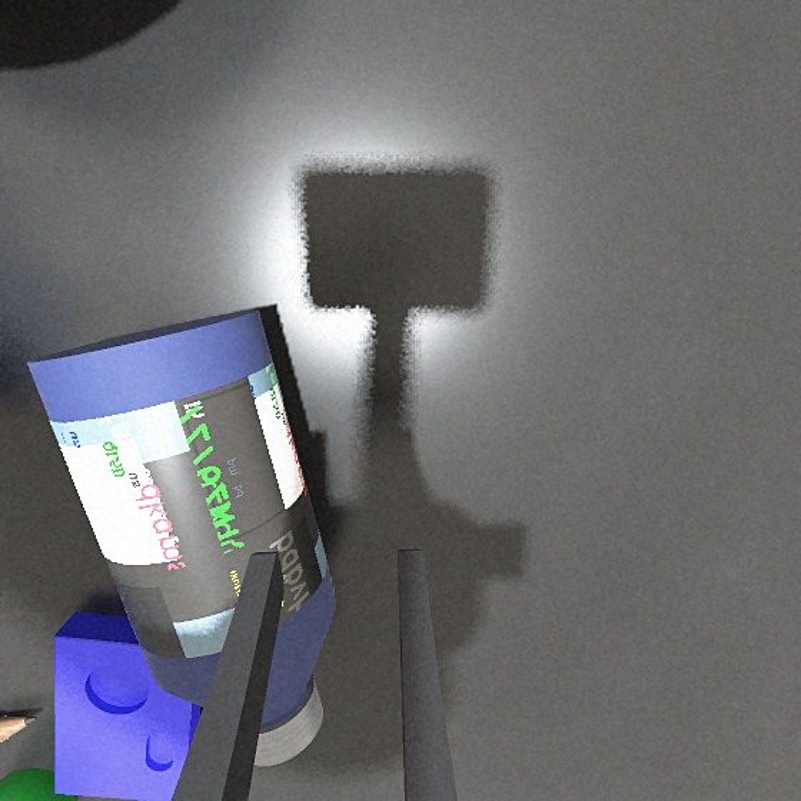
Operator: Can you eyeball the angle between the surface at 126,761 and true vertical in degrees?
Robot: 90
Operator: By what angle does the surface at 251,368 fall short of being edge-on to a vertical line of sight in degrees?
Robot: 22
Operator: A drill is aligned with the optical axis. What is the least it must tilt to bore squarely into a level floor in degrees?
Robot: 15
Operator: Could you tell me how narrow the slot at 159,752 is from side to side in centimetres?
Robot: 1
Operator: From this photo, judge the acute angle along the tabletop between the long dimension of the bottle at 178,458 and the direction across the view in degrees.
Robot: 79
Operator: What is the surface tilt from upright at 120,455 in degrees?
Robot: 85
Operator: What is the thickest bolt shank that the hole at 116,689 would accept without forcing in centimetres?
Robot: 2
